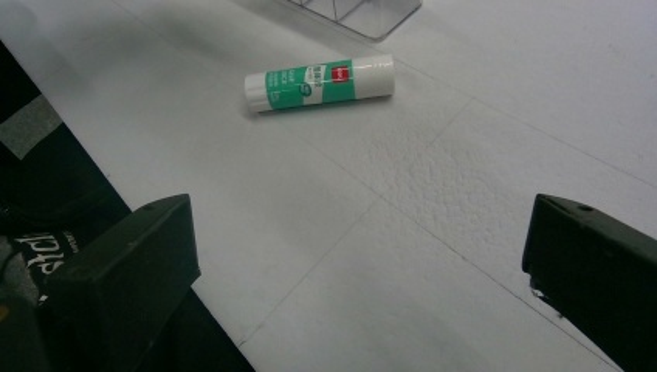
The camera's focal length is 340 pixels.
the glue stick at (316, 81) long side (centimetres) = 9.5
